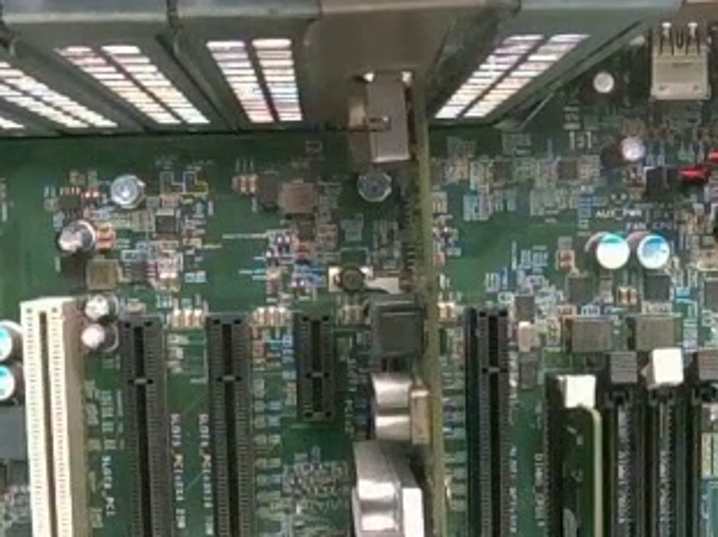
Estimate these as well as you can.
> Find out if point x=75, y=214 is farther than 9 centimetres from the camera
yes
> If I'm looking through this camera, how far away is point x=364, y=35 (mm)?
approximately 122 millimetres
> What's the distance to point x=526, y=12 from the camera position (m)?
approximately 0.113 metres
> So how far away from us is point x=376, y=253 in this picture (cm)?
approximately 21.8 centimetres
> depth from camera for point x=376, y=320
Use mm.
approximately 171 millimetres
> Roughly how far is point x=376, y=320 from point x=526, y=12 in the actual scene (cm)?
approximately 7.3 centimetres
